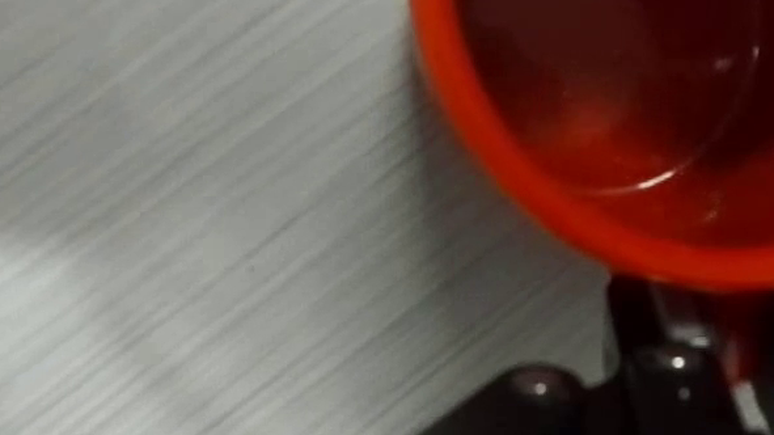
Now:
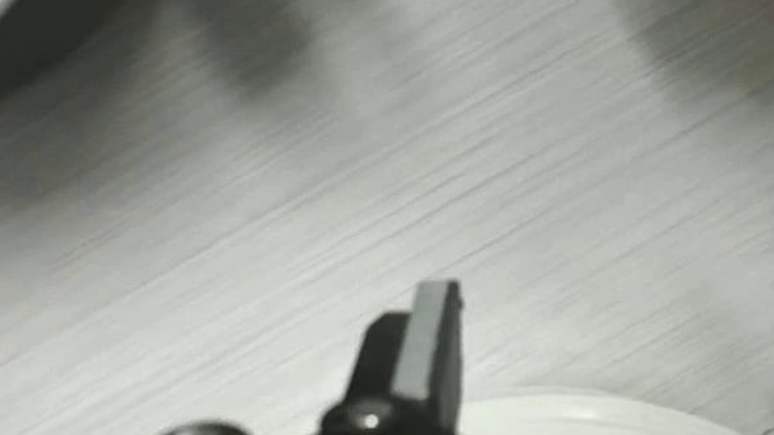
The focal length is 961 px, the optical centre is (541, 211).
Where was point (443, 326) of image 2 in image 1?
on the gripper
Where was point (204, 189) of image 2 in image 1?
out of view
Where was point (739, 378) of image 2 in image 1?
out of view
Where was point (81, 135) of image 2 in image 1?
out of view
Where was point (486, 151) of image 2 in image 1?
out of view
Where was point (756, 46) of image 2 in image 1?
[578, 322]
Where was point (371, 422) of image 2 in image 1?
on the gripper
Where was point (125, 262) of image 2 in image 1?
out of view
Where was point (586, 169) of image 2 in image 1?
out of view
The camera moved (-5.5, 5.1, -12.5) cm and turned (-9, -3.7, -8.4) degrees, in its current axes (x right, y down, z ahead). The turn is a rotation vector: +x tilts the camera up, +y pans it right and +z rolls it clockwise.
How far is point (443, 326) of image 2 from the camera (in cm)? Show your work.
Same point in image 1: it moves with the camera, so can't triangulate
Depth ≈ 13.9 cm
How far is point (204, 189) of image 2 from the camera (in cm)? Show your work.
Same point in image 1: out of view, so can't triangulate
Depth ≈ 33.0 cm
